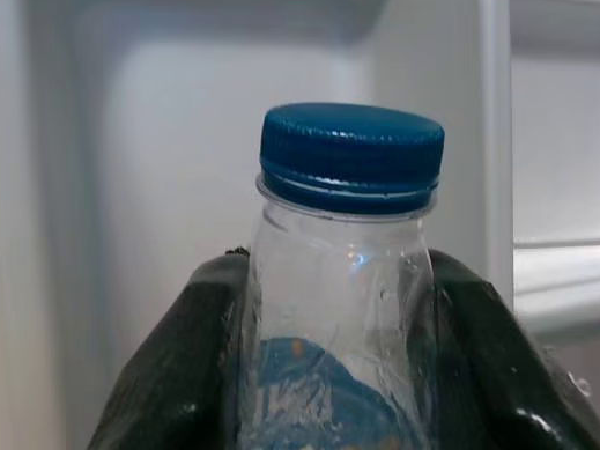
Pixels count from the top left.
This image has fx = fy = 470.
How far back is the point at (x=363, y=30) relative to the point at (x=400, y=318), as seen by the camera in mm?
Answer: 96 mm
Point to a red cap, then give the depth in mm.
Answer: I don't see a red cap.
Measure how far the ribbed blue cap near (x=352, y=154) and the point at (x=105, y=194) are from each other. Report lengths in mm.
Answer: 104 mm
